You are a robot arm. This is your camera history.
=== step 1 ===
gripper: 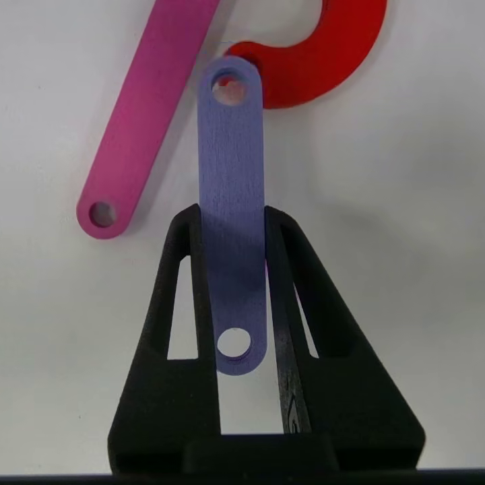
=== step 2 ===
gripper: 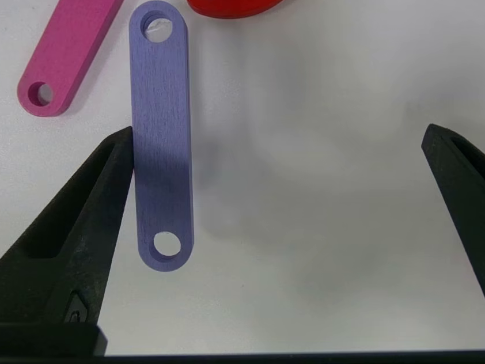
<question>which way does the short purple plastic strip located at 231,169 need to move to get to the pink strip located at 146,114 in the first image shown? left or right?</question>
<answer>left</answer>
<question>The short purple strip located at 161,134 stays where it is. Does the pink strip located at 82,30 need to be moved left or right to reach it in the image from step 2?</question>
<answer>right</answer>
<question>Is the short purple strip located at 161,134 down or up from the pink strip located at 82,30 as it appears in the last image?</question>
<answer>down</answer>
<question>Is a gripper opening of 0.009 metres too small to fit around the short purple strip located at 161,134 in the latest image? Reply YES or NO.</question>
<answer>YES</answer>
